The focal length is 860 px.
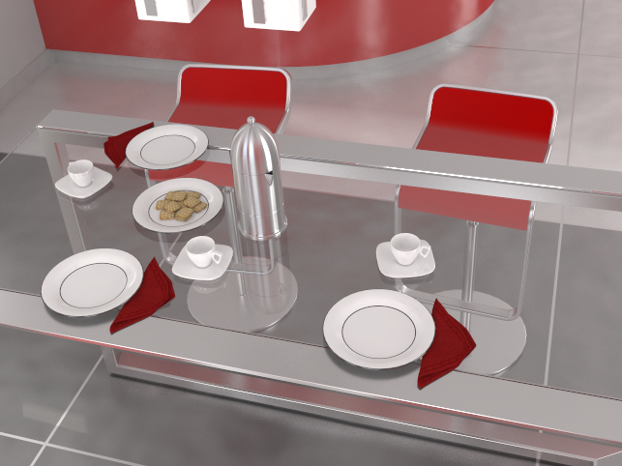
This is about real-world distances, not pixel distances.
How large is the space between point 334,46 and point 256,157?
9.01ft

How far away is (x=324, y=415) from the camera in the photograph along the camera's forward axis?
9.09 feet

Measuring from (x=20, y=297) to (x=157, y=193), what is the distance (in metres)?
0.42

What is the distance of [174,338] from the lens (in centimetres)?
169

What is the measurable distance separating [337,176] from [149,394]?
1217 mm

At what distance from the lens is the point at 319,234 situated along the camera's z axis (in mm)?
1914

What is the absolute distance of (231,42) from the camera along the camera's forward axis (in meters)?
4.43

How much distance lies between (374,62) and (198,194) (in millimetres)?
2701

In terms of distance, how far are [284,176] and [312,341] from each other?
56 centimetres

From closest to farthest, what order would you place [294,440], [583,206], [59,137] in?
[583,206]
[59,137]
[294,440]

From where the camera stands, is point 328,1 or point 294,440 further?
point 328,1

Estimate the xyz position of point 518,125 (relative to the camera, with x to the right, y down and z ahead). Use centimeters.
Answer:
(64, -33, 264)

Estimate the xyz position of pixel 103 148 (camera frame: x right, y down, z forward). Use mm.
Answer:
(-546, -223, 2246)

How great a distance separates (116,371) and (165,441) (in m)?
0.35

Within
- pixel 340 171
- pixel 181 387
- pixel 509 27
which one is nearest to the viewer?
pixel 340 171

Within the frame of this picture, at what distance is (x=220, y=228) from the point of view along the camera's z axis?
195cm

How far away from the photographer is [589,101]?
165 inches

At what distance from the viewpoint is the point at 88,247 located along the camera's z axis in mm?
1922

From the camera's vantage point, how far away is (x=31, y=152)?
2.25 meters

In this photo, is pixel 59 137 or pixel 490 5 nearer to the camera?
pixel 59 137

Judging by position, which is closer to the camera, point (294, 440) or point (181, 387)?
point (294, 440)

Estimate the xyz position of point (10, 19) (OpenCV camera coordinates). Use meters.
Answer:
(-1.59, -1.13, 4.46)

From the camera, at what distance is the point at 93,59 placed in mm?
4813
